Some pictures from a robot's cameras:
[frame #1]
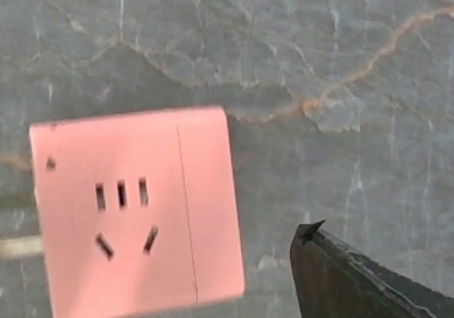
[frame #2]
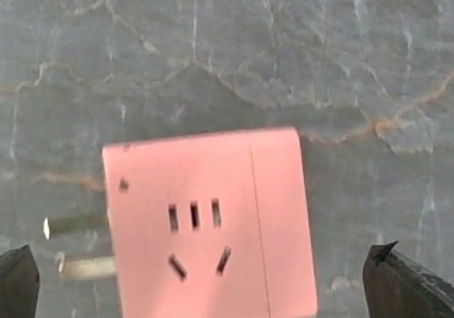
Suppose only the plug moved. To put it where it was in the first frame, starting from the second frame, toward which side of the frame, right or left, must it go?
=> left
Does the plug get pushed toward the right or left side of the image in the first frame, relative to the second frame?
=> left
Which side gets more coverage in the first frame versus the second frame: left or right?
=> right
